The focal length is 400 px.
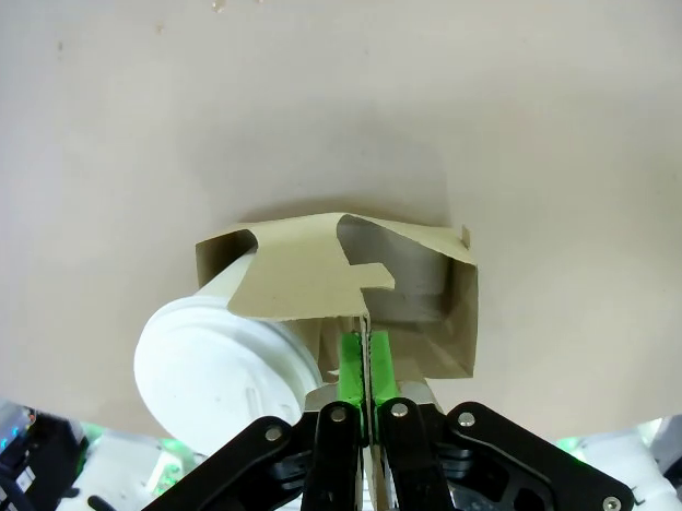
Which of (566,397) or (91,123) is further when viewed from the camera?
(566,397)

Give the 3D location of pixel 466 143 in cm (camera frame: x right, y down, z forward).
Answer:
(9.7, -8.7, 28.9)

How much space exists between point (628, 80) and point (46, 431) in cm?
238.0

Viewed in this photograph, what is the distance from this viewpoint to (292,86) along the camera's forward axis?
0.28 metres

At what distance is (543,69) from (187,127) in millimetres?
293

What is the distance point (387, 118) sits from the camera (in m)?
0.29

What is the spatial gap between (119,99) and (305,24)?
0.17m

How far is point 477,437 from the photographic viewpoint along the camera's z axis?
90 millimetres

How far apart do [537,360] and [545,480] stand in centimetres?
30.5

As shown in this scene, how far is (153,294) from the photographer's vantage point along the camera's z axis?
0.34 metres

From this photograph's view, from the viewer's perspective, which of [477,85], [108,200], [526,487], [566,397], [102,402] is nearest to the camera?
[526,487]

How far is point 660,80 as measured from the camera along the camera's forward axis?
25.4 cm

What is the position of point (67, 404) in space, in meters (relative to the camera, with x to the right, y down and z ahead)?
(-0.351, 0.189, 0.396)

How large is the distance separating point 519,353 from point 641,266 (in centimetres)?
15.0

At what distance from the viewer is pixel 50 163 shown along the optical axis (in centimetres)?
31.0

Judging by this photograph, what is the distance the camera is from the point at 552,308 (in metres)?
0.32

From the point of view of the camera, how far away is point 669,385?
0.34 metres

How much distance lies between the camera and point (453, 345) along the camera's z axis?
1.009ft

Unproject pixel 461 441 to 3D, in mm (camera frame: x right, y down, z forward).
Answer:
(31, 48, 91)

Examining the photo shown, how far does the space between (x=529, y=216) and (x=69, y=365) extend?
506 millimetres

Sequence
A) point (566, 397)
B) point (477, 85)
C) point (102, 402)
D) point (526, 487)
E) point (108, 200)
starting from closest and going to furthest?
point (526, 487), point (477, 85), point (108, 200), point (566, 397), point (102, 402)

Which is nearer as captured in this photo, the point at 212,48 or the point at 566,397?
the point at 212,48

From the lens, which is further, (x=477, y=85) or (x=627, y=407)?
(x=627, y=407)
